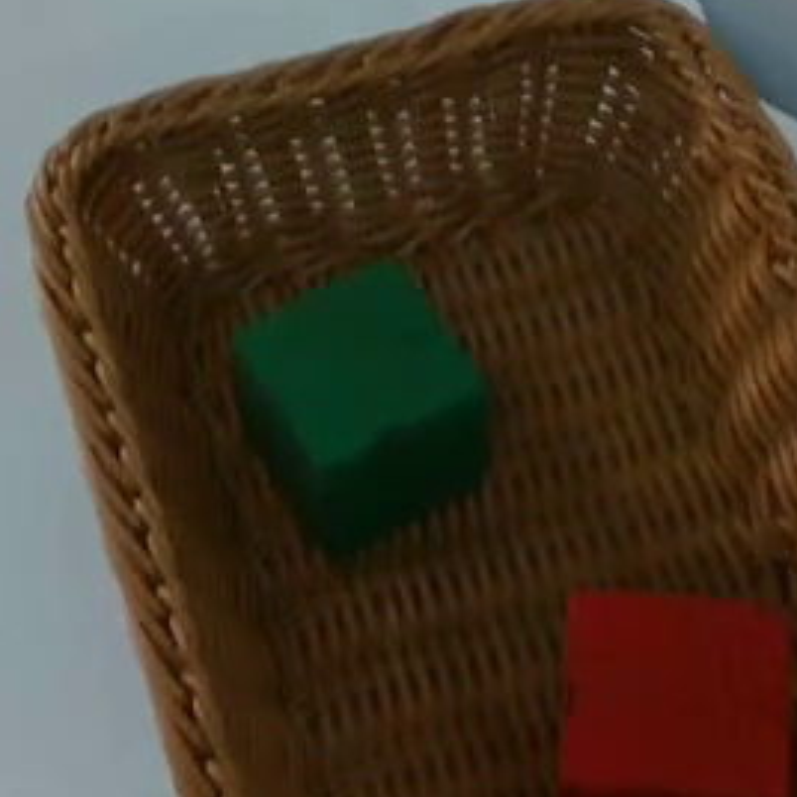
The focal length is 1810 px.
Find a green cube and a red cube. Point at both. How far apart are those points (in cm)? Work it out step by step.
Green cube: at (364, 402), depth ≈ 44.3 cm
Red cube: at (670, 724), depth ≈ 39.6 cm
Offset in the image plane ≈ 9.8 cm
Depth offset = 44.3 − 39.6 = 4.7 cm
Distance = √(offset in the image plane² + depth offset²) = √(9.8² + 4.7²) = 10.9 cm
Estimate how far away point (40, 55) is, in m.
0.592
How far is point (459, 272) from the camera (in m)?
0.526
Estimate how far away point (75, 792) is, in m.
0.462
